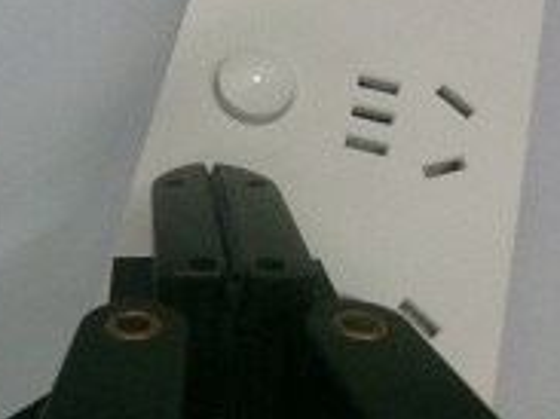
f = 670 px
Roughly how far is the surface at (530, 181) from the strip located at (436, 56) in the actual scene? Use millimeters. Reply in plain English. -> The distance from the surface at (530, 181) to the strip located at (436, 56) is 47 mm.
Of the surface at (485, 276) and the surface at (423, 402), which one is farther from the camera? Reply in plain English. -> When the surface at (423, 402) and the surface at (485, 276) are compared by camera distance, the farther is the surface at (485, 276).
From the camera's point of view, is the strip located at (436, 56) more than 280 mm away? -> No.
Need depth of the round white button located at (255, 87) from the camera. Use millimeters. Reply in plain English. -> The distance between the lens and the round white button located at (255, 87) is 123 mm.
